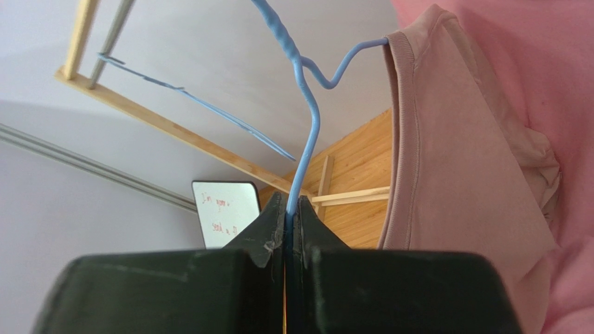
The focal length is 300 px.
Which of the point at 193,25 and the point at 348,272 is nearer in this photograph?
the point at 348,272

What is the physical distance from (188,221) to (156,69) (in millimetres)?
609

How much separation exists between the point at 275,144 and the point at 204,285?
0.834 meters

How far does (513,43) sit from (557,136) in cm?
11.5

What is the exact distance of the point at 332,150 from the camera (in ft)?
2.804

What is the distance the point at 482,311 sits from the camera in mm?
30

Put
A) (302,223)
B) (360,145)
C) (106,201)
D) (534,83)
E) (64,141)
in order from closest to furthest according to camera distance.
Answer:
(302,223) → (534,83) → (360,145) → (64,141) → (106,201)

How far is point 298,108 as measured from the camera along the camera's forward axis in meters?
0.758

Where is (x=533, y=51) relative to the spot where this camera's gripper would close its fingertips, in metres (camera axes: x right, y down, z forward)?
(0.211, -0.117, 0.109)

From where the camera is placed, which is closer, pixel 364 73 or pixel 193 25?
pixel 193 25

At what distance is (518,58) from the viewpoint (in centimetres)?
27.6

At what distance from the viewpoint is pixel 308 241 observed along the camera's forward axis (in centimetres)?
8.5

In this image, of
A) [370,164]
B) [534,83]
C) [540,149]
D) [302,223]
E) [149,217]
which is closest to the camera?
[302,223]

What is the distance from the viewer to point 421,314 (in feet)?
0.098

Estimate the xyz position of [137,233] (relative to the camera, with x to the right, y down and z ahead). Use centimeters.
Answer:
(-50.2, 21.7, 95.6)

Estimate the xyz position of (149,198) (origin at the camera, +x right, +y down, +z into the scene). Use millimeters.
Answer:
(-498, 114, 1031)

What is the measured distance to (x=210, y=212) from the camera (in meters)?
0.943

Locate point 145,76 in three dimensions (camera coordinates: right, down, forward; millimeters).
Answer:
(-338, -206, 681)

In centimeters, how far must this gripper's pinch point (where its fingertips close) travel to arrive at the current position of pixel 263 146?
73.2

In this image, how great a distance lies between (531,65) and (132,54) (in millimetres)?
691

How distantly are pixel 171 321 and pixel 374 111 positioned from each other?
0.784 m

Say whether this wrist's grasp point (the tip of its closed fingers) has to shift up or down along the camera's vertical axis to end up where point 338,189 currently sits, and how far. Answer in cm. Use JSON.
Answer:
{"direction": "down", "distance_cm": 4.3}

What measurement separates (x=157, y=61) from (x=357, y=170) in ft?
1.725

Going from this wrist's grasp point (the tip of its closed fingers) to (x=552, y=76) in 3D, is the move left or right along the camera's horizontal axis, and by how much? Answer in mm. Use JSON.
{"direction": "right", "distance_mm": 230}

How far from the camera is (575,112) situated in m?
0.267

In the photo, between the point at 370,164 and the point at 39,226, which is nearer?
the point at 370,164

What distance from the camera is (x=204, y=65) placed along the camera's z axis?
2.163 ft
